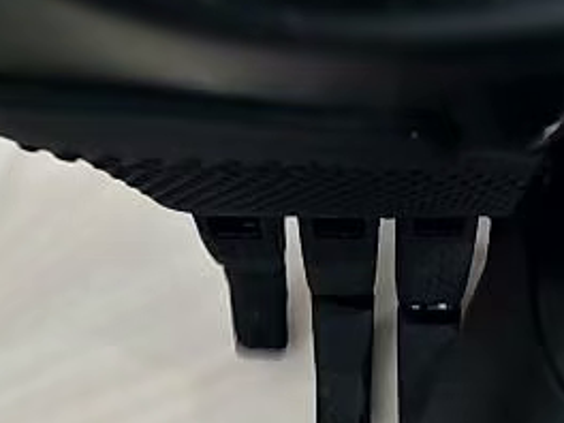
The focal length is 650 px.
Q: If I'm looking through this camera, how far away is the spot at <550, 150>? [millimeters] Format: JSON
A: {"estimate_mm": 59}
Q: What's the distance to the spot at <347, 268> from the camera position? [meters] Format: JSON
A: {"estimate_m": 0.152}
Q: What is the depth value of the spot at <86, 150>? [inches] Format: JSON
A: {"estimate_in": 2.8}
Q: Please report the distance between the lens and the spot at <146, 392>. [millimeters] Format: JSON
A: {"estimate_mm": 224}
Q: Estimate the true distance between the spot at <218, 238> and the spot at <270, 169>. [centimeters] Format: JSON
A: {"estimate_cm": 6.4}
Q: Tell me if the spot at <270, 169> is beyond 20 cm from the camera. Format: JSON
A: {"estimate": false}
